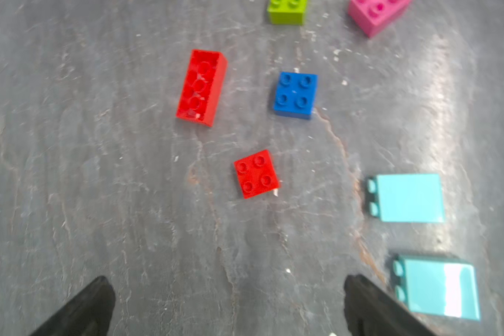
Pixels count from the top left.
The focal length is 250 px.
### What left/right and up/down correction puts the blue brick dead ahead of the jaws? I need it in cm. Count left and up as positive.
[-5.5, 2.8]

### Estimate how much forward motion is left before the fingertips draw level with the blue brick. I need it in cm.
14.0

